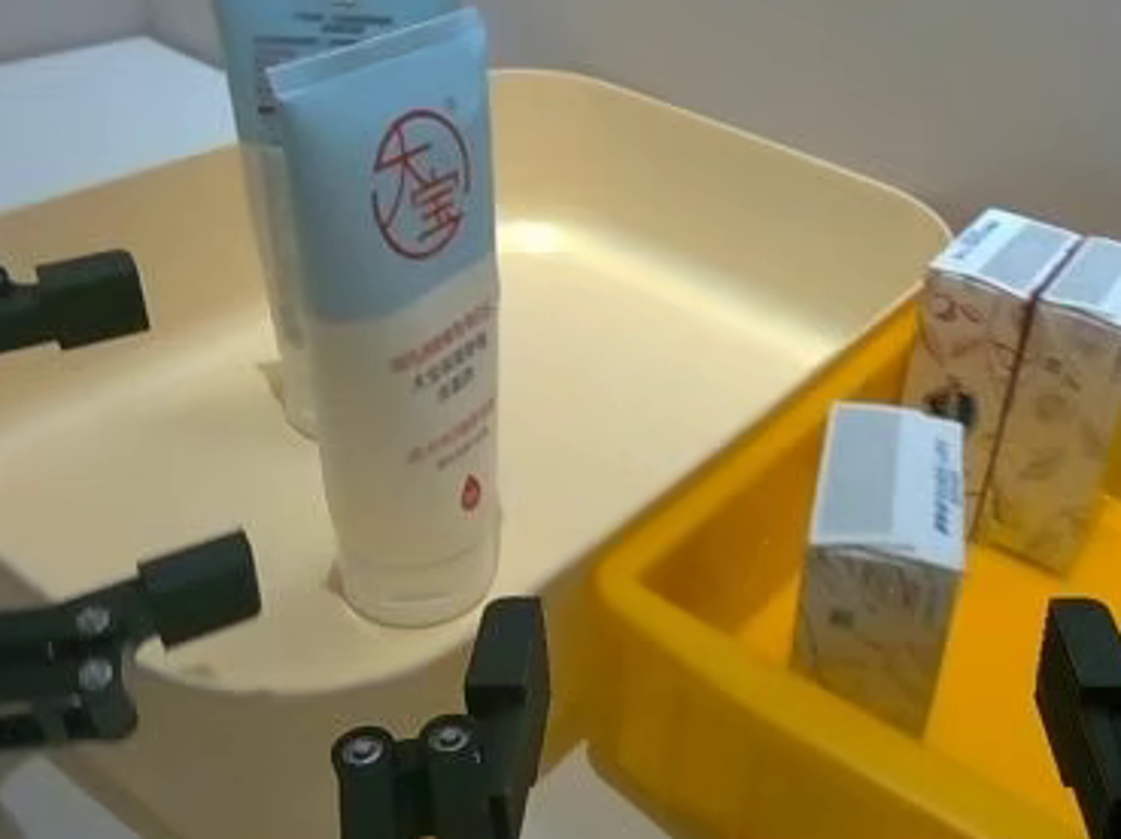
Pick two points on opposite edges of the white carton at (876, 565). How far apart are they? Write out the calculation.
True span ≈ 3.3 cm
Endpoints: (809, 555), (962, 578)
Span in pixels = √((962 − 809)² + (578 − 555)²) = 155 px
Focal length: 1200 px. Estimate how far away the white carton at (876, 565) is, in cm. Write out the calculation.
Distance = focal length × true span / span in pixels = 1200 × 3.3 / 155 = 25.5 cm
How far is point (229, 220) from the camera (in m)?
0.46
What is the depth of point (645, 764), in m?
0.31
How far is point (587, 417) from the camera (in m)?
0.47
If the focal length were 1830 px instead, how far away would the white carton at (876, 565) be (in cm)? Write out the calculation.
Distance = focal length × true span / span in pixels = 1830 × 3.3 / 155 = 39.0 cm
